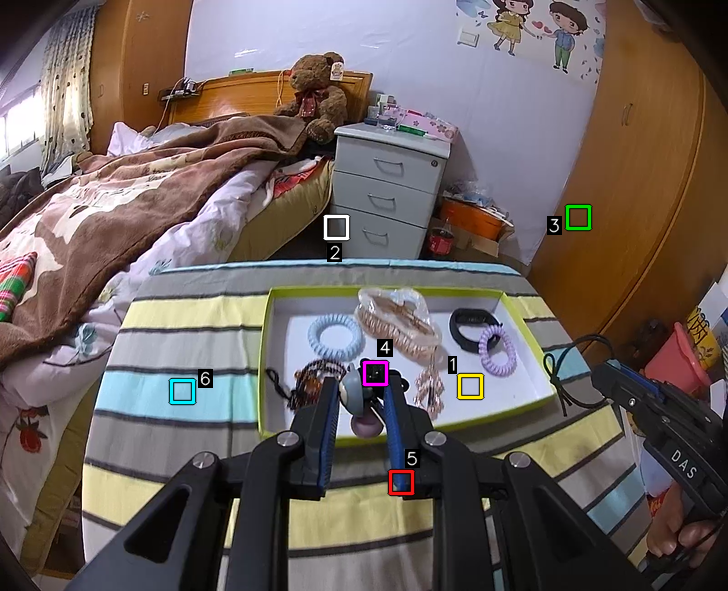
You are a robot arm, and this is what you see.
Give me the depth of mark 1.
25.1 cm
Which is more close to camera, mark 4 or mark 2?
Mark 4
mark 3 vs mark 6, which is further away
Mark 3
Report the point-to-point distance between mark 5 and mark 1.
21.1 cm
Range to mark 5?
6.4 cm
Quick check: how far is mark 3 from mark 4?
121.3 cm
